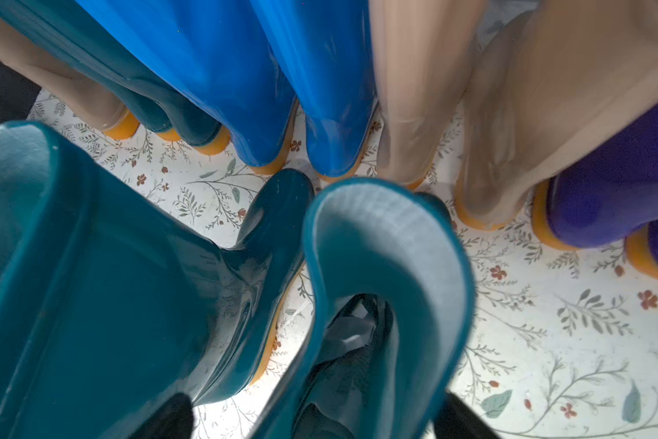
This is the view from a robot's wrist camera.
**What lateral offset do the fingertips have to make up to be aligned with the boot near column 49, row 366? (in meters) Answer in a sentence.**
Centering the tool tip on the boot near column 49, row 366 calls for a sideways translation of 0.097m to the left.

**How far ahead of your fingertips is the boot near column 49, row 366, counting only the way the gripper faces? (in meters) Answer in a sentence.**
For the fingertips to be even with the boot near column 49, row 366, the arm must advance 0.013m.

